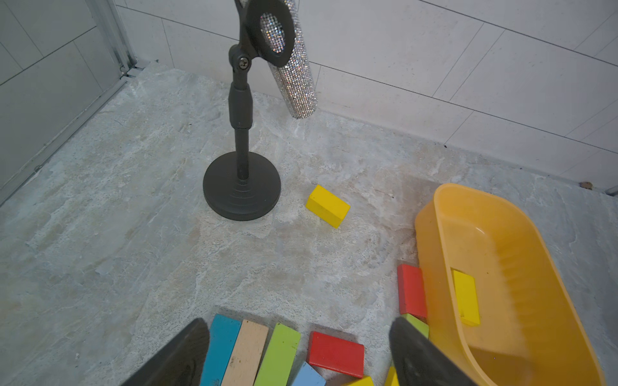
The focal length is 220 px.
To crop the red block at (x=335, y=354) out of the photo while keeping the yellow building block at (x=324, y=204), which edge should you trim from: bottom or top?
Bottom
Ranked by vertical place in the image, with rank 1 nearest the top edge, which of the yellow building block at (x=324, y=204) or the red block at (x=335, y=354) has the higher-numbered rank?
The red block
